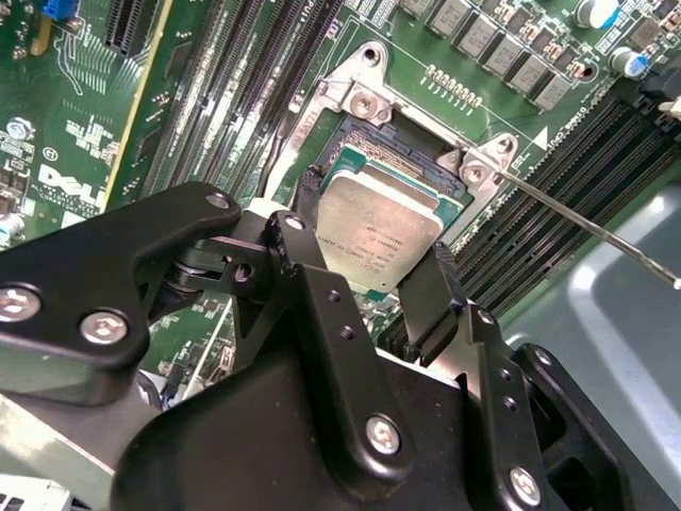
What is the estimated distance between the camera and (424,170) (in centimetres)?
15.1

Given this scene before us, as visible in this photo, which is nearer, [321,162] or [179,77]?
[179,77]

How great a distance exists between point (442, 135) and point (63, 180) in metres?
0.140

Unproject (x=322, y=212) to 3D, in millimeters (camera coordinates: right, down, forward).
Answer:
(-5, -14, 140)

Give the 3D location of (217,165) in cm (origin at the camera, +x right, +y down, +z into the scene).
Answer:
(-4.4, -3.2, 15.1)

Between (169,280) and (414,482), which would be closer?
(414,482)

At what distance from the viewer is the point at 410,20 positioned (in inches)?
4.95

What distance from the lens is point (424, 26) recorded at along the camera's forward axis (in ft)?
0.415

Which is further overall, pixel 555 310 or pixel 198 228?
pixel 555 310

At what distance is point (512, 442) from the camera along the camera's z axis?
7.6 centimetres

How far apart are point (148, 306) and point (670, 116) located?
0.516ft

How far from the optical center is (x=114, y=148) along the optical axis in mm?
151

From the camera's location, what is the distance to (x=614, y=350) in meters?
0.151

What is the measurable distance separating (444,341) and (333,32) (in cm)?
9.9

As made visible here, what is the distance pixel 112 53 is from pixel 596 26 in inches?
5.75

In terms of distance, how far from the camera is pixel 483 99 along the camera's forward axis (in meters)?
0.139

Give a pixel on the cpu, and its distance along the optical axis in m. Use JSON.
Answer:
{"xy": [387, 233], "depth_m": 0.144}

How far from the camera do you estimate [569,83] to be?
13.5cm
